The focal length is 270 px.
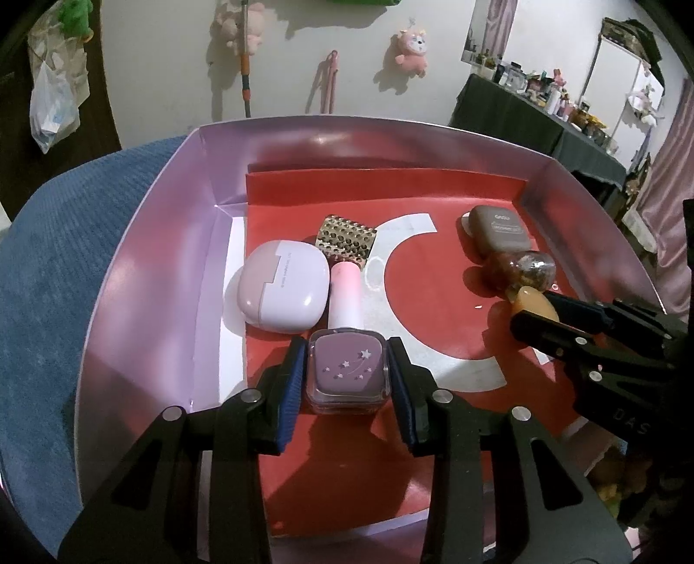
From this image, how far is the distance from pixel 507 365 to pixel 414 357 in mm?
62

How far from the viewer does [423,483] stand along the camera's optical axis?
0.091 m

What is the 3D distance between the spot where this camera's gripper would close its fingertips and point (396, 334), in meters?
0.030

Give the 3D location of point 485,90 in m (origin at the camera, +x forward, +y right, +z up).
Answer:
(0.986, 0.726, 0.962)

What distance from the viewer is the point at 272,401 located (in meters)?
0.075

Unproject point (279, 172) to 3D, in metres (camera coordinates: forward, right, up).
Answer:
(0.169, -0.044, 0.071)

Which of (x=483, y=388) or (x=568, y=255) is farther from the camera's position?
(x=568, y=255)

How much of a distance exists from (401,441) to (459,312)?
3.34 inches

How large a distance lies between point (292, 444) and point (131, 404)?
0.070 m

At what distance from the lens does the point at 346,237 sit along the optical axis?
0.478 feet

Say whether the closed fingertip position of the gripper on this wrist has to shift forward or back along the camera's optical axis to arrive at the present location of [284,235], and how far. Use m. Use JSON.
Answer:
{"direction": "forward", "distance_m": 0.042}

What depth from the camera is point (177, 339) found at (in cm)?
11.1

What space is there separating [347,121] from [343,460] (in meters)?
0.192

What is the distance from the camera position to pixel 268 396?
79 millimetres

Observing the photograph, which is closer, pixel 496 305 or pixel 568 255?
pixel 496 305

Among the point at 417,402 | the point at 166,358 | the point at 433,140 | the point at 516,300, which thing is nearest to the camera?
the point at 417,402

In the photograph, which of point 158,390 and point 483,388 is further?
point 483,388

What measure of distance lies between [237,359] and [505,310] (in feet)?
0.546

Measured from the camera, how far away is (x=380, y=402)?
0.098m

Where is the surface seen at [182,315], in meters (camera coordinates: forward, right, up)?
(0.121, -0.085, -0.020)

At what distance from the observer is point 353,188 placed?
19.0cm

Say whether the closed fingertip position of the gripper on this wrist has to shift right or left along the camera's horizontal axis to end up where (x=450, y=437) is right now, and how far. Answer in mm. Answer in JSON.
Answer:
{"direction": "right", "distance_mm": 29}

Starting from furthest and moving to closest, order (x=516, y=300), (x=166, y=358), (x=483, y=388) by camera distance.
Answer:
(x=516, y=300)
(x=483, y=388)
(x=166, y=358)

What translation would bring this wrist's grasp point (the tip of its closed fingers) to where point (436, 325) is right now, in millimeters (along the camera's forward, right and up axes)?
(15, 53, 7)

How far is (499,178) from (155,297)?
0.268 m

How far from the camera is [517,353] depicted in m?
0.137

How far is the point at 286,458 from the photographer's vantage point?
95mm
